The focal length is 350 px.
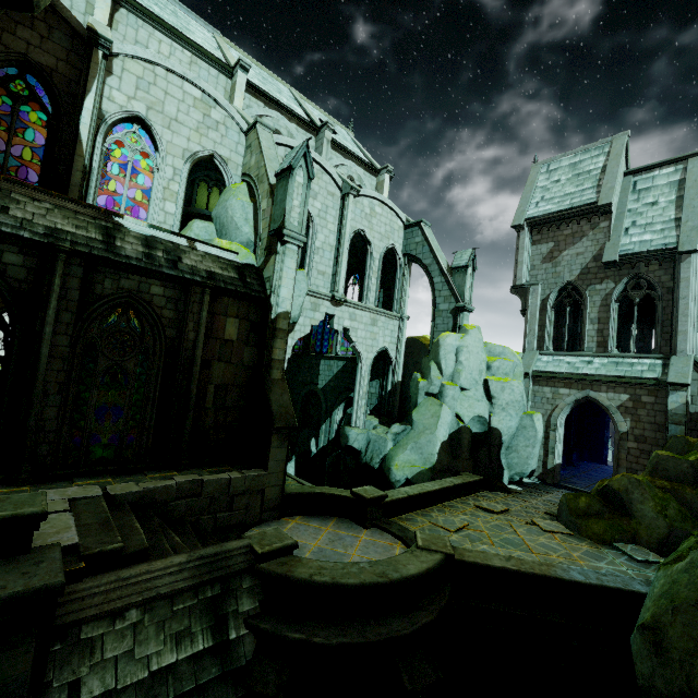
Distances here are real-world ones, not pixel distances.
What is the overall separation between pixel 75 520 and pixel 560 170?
2983 centimetres

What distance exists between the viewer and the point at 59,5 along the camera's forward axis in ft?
37.9

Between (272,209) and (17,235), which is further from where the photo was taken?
(272,209)

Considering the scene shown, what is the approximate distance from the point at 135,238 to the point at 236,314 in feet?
11.9

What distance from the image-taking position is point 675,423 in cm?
1598

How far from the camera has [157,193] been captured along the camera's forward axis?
45.0 ft

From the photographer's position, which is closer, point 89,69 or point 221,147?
point 89,69

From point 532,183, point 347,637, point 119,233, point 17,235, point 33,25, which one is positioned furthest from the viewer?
point 532,183

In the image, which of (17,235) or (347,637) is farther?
(17,235)

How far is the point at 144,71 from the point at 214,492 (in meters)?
15.6

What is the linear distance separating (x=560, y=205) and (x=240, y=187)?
62.4ft

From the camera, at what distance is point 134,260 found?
32.3 ft

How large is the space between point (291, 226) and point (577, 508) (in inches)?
596

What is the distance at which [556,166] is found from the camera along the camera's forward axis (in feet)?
78.1

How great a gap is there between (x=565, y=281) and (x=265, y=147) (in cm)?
1825

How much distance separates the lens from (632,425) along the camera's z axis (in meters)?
17.4

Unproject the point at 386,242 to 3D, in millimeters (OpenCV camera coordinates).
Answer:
(2453, -6932, 22750)

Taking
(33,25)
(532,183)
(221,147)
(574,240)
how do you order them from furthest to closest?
(532,183)
(574,240)
(221,147)
(33,25)

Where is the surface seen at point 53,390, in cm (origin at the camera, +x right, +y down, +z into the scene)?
(-724, 103, 857)

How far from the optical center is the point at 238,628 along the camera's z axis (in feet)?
21.4

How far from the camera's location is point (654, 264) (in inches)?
712

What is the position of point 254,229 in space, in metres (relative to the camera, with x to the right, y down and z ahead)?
(-3.95, -5.00, 14.62)

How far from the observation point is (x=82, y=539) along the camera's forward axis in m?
6.25
